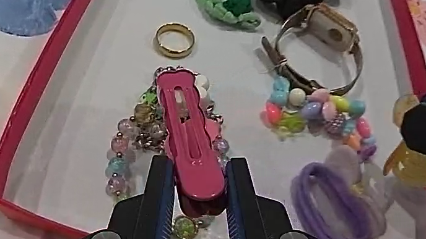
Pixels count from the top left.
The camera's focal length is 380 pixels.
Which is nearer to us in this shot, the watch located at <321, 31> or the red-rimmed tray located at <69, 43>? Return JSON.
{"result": "red-rimmed tray"}

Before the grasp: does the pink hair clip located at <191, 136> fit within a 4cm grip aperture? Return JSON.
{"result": true}

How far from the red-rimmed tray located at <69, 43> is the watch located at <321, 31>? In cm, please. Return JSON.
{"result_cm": 15.7}

